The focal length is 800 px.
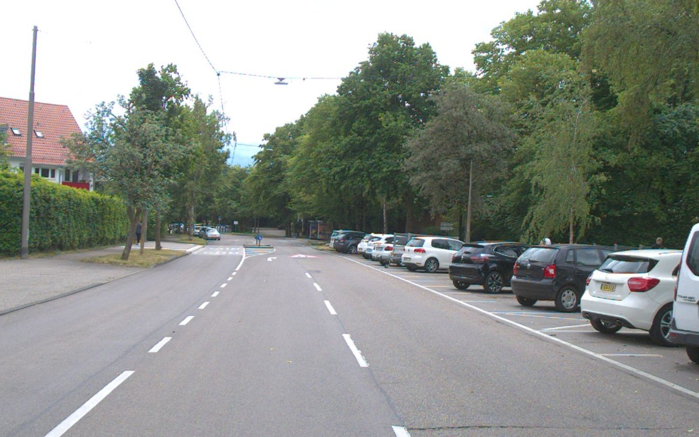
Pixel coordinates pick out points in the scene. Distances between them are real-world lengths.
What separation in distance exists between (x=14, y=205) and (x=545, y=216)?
64.3ft

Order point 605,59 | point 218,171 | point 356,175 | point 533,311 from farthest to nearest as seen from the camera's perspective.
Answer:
point 218,171
point 356,175
point 605,59
point 533,311

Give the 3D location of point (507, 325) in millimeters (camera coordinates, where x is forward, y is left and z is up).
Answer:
(14098, -2766, -1793)

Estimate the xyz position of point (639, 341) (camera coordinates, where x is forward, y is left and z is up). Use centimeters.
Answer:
(1276, -458, -185)

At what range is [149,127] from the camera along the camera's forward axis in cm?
3090

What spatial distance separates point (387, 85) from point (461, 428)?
56.1 metres

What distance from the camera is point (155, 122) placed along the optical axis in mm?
32616

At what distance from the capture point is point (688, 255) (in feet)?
33.5

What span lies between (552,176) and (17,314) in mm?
18654

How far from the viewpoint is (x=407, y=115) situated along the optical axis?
5437cm

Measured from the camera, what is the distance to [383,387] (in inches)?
329

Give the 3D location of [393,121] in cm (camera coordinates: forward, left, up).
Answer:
(5269, -286, 610)

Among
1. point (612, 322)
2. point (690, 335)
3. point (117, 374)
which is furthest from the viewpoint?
point (612, 322)

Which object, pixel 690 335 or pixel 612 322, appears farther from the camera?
pixel 612 322

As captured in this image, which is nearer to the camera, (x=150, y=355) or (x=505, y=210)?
(x=150, y=355)

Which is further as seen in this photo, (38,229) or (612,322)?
(38,229)

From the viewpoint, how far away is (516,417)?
692cm

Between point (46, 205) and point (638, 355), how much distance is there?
90.4 feet

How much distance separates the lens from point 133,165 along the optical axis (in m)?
31.0

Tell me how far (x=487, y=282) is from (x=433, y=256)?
37.8 ft

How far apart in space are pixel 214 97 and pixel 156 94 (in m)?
35.8

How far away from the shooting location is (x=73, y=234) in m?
38.2

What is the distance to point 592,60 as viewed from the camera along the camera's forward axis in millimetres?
22576
